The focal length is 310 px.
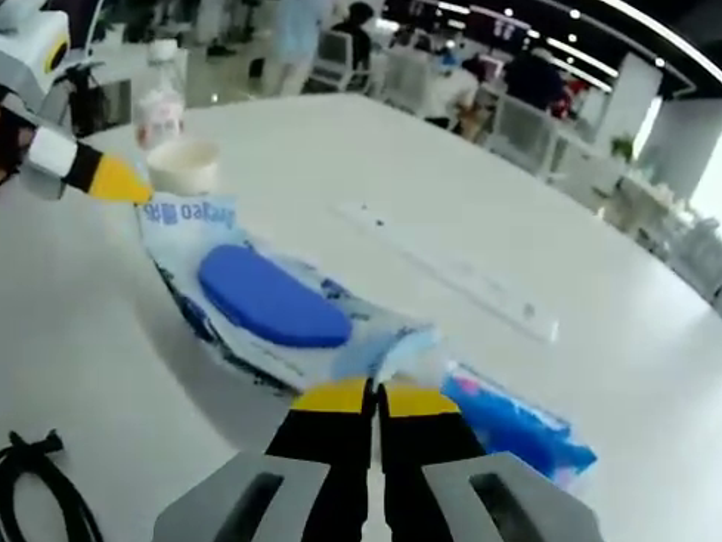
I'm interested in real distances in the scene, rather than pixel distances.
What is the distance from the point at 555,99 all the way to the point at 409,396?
242.9cm

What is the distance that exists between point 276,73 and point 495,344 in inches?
101.17

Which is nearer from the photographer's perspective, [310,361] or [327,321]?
[310,361]

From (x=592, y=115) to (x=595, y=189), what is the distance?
2516mm

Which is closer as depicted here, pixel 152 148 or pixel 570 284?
pixel 152 148

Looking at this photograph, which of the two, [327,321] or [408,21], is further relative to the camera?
[408,21]

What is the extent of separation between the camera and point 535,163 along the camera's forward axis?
1.577m

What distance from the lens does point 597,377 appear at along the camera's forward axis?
244mm

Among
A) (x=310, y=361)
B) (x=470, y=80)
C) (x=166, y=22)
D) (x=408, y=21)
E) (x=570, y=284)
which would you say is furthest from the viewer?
(x=166, y=22)

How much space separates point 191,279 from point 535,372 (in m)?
0.281

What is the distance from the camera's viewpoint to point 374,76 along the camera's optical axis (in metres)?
2.444

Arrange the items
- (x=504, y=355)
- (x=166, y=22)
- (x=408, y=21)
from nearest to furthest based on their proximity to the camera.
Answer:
1. (x=504, y=355)
2. (x=408, y=21)
3. (x=166, y=22)

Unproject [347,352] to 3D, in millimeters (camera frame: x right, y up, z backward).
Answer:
(-7, -42, -156)

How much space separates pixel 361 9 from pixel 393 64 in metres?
0.612

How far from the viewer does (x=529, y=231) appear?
0.448 meters

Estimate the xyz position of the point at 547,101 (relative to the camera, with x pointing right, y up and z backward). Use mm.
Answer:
(1319, 1181, -1694)

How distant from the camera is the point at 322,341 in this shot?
0.532 feet

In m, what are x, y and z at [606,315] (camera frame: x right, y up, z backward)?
(0.329, -0.069, -0.327)

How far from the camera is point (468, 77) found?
1939 mm

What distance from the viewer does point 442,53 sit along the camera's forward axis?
2.493 m

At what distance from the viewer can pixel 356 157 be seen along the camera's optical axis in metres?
0.495

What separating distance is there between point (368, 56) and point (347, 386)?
2875 mm

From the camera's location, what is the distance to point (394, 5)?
2.377m
